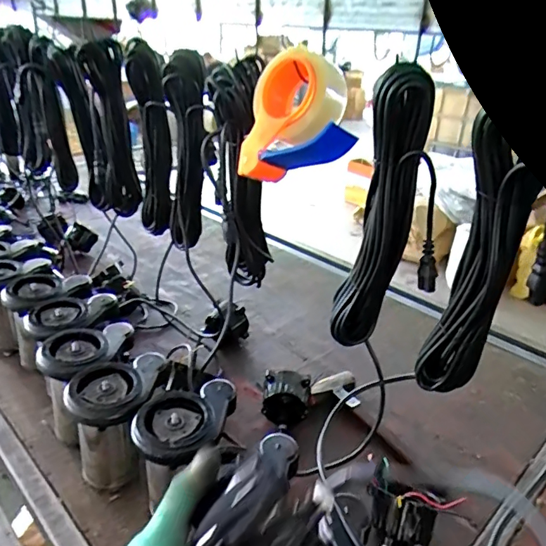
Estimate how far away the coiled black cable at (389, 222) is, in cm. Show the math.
Edge pixels: (410, 62), (357, 345)
True span ≈ 34.2 cm
Apparent span = sqrt((410 - 357)^2 + (345 - 62)^2) = 288 px
Focal length ≈ 490 px
Distance from the camera = focal length * true span / apparent span = 490 * 34.2 / 288 = 58.2 cm
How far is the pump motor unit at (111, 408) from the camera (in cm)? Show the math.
Edge pixels: (144, 353), (109, 490)
True span ≈ 23.5 cm
Apparent span = sqrt((144 - 109)^2 + (490 - 353)^2) = 141 px
Distance from the camera = focal length * true span / apparent span = 490 * 23.5 / 141 = 81.7 cm
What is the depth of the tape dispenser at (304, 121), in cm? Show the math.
Edge pixels: (281, 51), (280, 180)
True span ≈ 16.6 cm
Apparent span = sqrt((281 - 280)^2 + (180 - 51)^2) = 129 px
Distance from the camera = focal length * true span / apparent span = 490 * 16.6 / 129 = 63.1 cm
